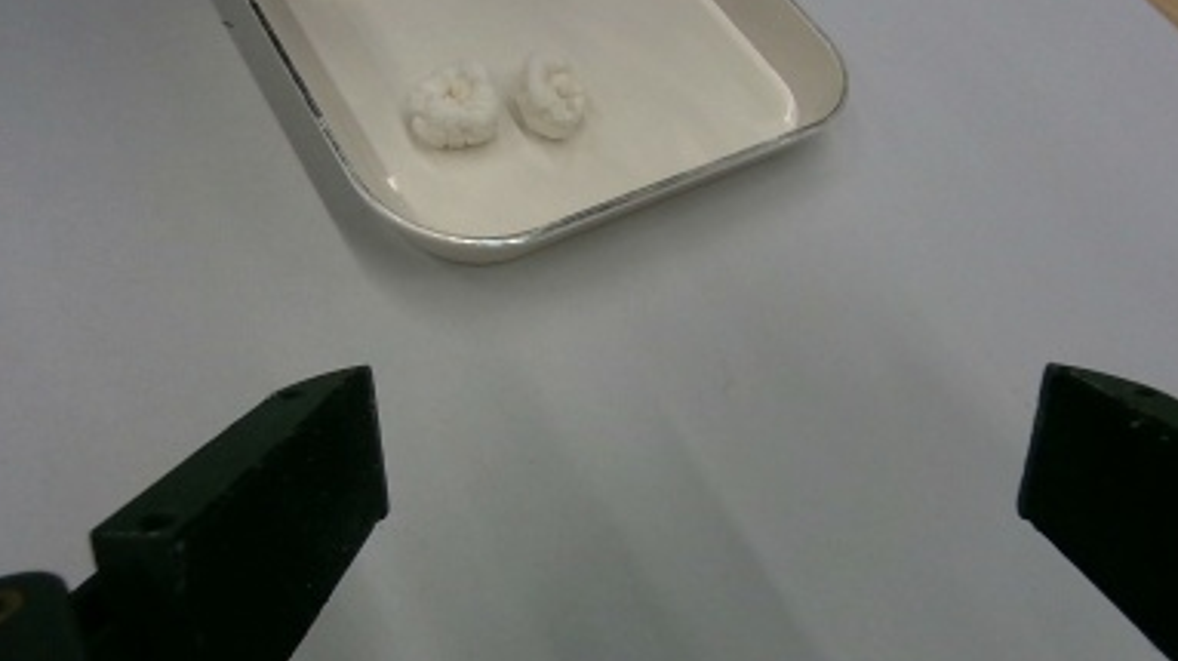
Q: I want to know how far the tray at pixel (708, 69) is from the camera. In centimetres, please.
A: 21.3 cm.
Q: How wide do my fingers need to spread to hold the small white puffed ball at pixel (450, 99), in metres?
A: 0.022 m.
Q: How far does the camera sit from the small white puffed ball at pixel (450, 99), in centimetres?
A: 16.7 cm.
